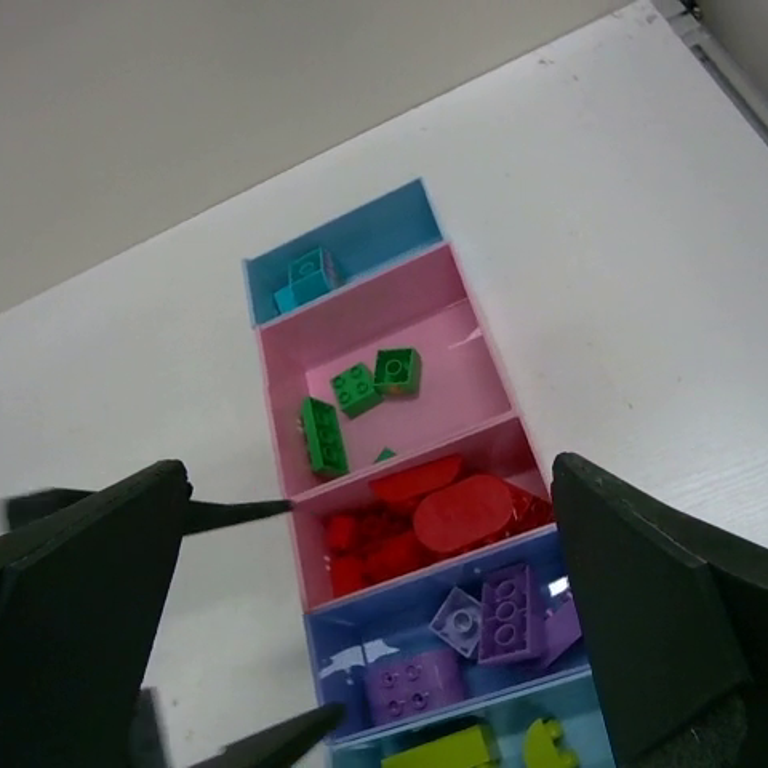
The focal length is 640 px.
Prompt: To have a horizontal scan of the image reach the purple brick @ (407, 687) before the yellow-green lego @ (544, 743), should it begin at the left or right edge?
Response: Left.

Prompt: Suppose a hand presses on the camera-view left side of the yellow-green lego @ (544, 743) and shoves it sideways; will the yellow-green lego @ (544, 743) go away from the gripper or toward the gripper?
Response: Away from the gripper.

